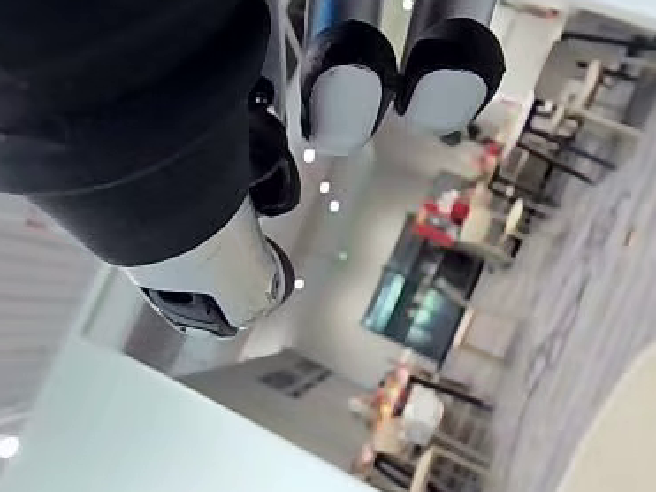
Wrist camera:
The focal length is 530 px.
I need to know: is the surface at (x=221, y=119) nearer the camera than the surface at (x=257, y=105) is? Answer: yes
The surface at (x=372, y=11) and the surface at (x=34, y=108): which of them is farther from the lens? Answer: the surface at (x=372, y=11)
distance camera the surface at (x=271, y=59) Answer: 0.111 metres
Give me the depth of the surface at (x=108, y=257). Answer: 0.083 metres
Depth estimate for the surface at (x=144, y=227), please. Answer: 0.076 metres
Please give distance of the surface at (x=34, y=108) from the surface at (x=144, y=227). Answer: 0.024 metres
